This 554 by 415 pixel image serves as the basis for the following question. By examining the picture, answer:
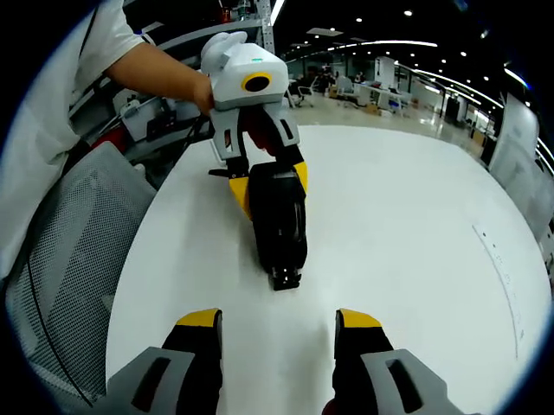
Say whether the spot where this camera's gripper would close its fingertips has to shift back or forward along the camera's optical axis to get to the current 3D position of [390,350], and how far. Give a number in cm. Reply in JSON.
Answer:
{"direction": "back", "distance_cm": 7.3}

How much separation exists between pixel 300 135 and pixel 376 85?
4.942 m

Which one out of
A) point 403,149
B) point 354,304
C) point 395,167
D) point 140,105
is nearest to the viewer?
point 354,304

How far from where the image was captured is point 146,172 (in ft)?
3.718

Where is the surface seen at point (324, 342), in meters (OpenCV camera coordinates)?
(0.037, 0.102, 0.124)

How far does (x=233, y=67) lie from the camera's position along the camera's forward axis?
0.118 m

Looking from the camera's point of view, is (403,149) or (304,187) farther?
(403,149)

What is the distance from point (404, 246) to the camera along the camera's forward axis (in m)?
0.179

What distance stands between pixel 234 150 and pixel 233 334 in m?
0.178

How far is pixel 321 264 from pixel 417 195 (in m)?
0.219

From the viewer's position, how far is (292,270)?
0.163 meters

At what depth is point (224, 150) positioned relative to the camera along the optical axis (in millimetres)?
177

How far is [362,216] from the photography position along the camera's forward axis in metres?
0.223

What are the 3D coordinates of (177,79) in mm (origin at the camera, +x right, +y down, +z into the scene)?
(-160, -222, 192)

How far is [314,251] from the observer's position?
0.640 ft

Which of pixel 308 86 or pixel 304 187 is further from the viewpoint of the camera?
pixel 308 86

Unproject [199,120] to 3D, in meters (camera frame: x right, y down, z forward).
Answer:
(-0.479, -0.593, 0.909)

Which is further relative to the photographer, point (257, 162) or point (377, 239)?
point (257, 162)

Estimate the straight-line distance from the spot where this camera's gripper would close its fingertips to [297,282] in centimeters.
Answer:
3.9

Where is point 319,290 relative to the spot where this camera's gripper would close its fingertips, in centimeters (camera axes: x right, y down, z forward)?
(3.4, 0.5, 3.5)

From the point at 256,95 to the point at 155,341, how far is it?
0.270 meters

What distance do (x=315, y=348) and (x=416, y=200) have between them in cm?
26.5

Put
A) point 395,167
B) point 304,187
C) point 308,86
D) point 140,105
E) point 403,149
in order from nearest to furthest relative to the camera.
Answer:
point 304,187 → point 395,167 → point 403,149 → point 140,105 → point 308,86

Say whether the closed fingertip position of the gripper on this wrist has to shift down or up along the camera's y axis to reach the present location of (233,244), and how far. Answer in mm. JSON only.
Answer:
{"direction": "up", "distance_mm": 32}

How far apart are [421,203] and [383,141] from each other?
27.9 centimetres

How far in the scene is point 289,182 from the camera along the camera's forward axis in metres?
0.149

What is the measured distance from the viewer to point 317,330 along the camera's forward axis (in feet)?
0.433
